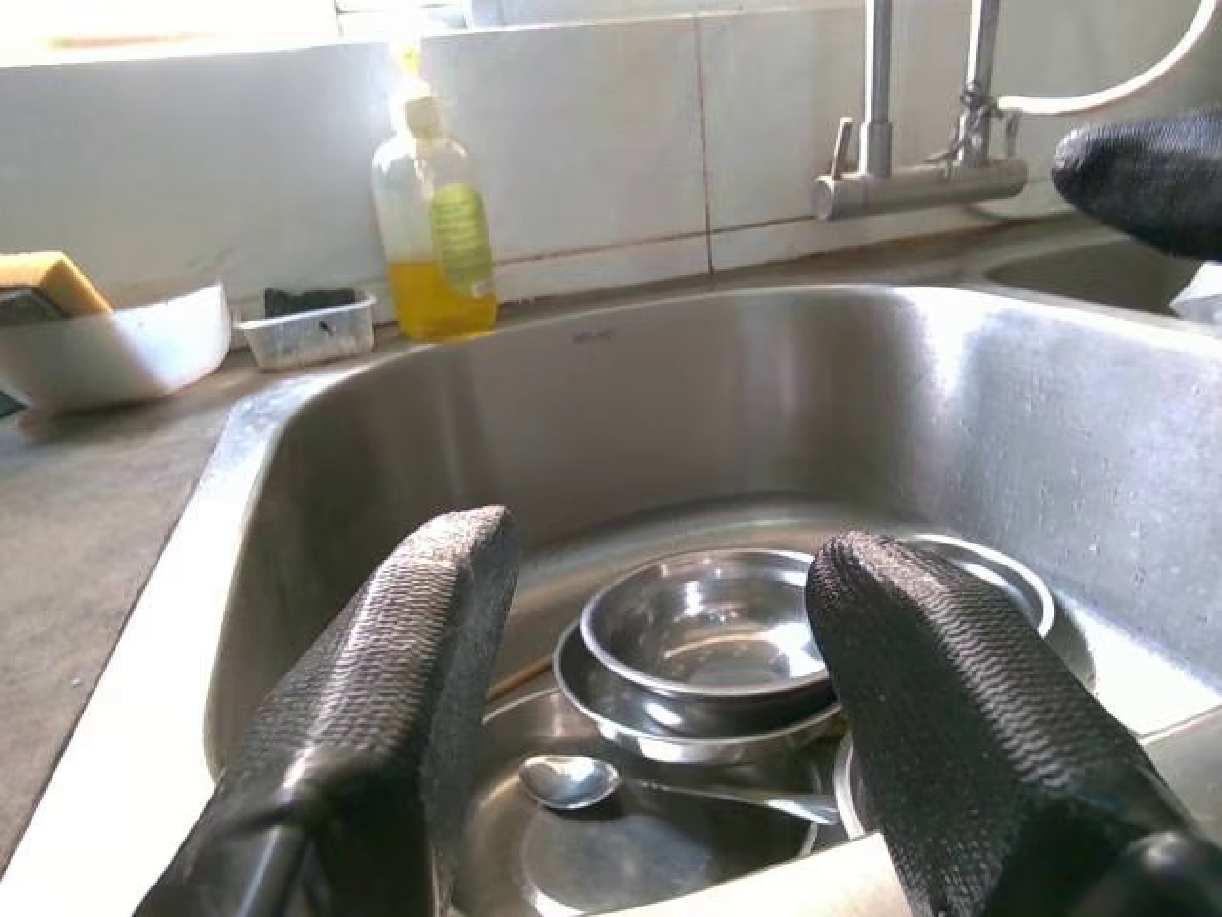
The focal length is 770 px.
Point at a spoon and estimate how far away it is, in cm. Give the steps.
Position in the image: (575, 780)
Endpoints: (519, 780), (834, 796)
Size in the image = √((834 - 519)² + (796 - 780)²) = 315 px
Actual size ≈ 15.2 cm
Depth = focal length × actual size / size in the image = 770 × 15.2 / 315 = 37.2 cm
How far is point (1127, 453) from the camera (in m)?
0.41
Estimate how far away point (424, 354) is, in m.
0.51
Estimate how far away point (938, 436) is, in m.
0.53
